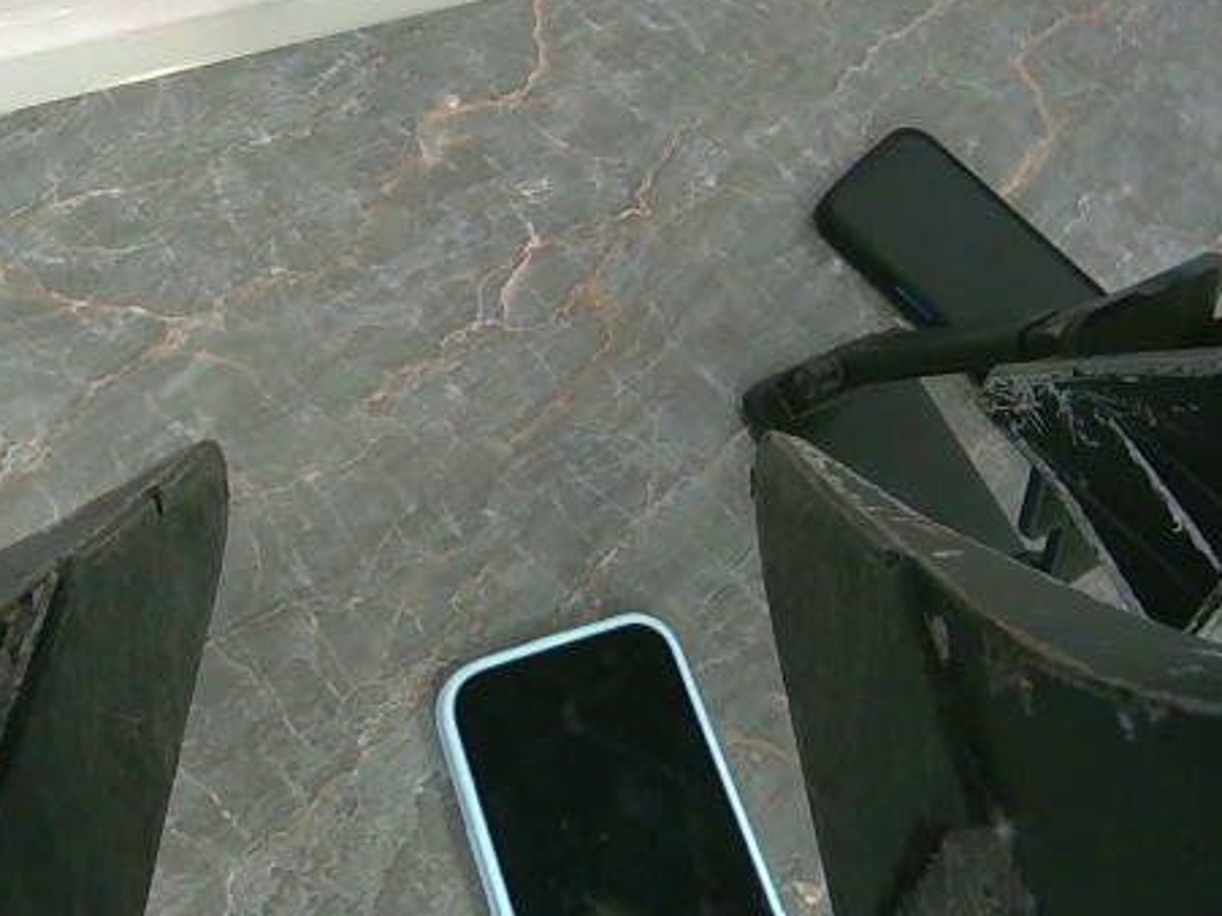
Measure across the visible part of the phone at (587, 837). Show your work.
Physical size ≈ 7.6 cm
Edges: (480, 873), (732, 789)
Apparent size = √((732 − 480)² + (873 − 789)²) = 266 px
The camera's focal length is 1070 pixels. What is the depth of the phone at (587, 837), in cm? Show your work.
Distance from the camera = focal length × physical size ÷ apparent size = 1070 × 7.6 ÷ 266 = 30.6 cm
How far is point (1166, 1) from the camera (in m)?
0.55
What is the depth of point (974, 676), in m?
0.08
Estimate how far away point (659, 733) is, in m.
0.30
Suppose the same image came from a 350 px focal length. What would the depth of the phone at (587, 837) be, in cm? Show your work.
Distance from the camera = focal length × physical size ÷ apparent size = 350 × 7.6 ÷ 266 = 10.0 cm
